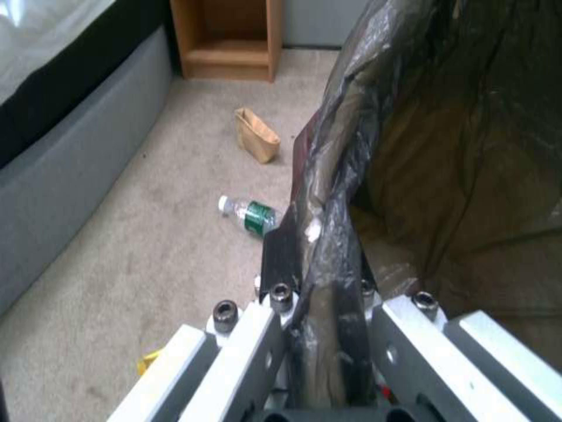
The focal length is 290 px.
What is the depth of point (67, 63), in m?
0.667
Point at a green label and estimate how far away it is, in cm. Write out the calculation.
Pixel: (258, 213)
Edge pixels: (245, 213), (265, 222)
Apparent size = √((265 − 245)² + (222 − 213)²) = 22 px
Physical size ≈ 5.1 cm
Distance = focal length × physical size ÷ apparent size = 290 × 5.1 ÷ 22 = 67.2 cm
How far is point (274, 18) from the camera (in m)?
1.133
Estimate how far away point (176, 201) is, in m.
0.783
